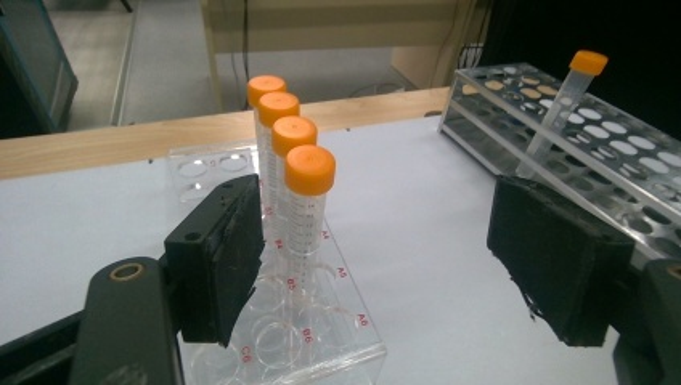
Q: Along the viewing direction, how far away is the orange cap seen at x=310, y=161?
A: I'd estimate 139mm.
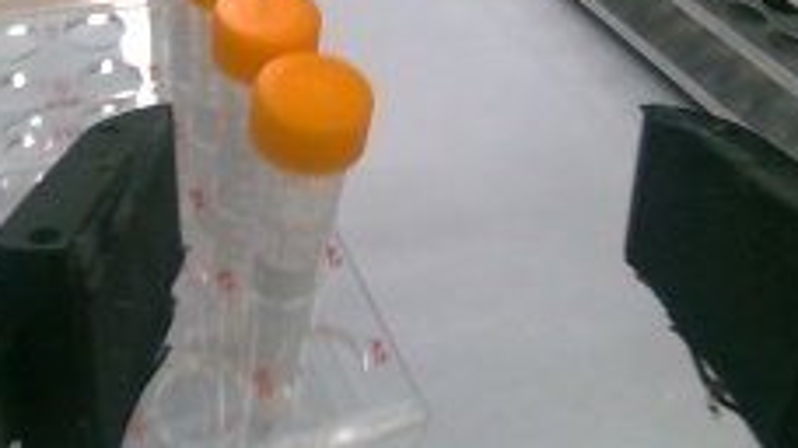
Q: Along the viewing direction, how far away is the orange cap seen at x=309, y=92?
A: I'd estimate 128mm.
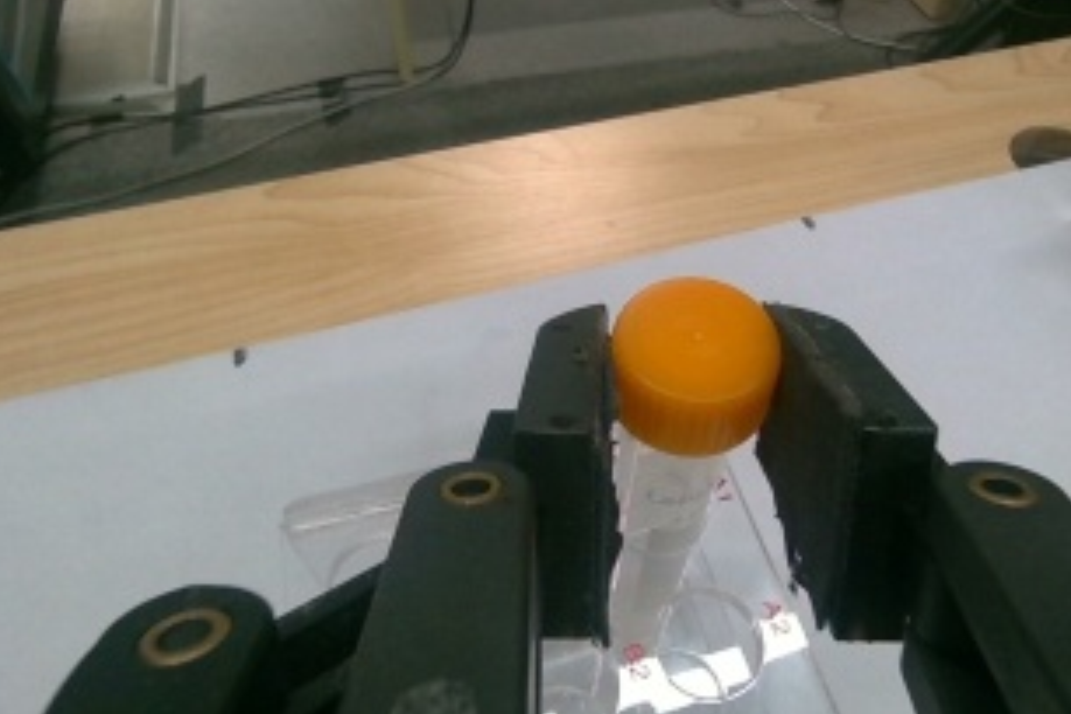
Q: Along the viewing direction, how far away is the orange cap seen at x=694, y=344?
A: I'd estimate 80mm.
